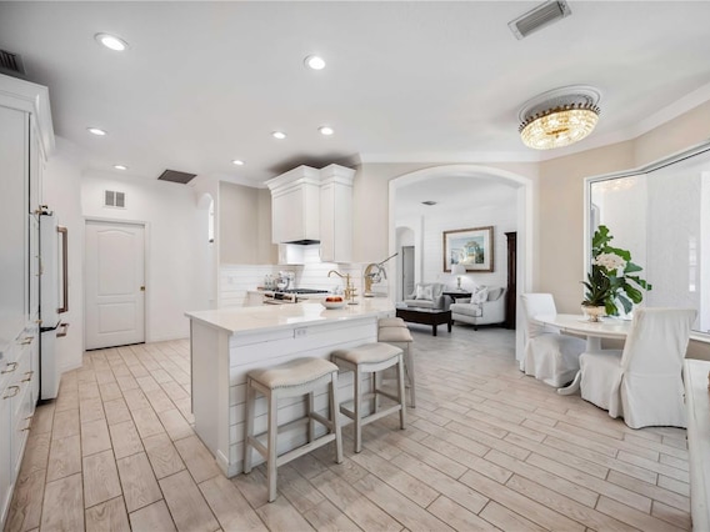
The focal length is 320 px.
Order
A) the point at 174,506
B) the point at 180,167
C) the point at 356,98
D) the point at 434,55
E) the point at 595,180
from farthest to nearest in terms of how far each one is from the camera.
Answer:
the point at 180,167
the point at 595,180
the point at 356,98
the point at 434,55
the point at 174,506

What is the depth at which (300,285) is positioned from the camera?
18.0 ft

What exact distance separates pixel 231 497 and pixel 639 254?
4.45 m

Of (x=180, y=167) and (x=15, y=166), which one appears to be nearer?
(x=15, y=166)

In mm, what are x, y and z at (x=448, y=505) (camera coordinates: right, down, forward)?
(497, 1265, 1694)

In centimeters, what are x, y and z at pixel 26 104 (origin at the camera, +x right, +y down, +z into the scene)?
(-230, -114, 237)

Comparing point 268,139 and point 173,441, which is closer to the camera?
point 173,441

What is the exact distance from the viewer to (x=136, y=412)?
2.88m

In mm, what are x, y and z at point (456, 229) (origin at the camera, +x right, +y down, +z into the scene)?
(2603, -937, 8110)

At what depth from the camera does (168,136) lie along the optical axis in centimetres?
368

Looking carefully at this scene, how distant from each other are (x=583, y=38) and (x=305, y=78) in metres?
1.88

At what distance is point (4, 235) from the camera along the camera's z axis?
7.52 ft

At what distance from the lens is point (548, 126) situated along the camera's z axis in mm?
2684

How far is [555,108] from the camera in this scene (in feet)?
8.68

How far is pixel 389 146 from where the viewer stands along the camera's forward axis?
3874 millimetres

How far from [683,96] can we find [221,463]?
4599 mm

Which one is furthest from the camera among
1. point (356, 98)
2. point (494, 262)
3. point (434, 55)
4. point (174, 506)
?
point (494, 262)

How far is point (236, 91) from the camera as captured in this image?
2698mm

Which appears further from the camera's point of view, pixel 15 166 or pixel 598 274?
pixel 598 274

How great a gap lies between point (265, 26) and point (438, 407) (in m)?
3.13

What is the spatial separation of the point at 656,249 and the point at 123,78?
5.22 meters

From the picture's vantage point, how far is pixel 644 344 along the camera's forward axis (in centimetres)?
245

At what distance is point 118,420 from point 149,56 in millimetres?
2789
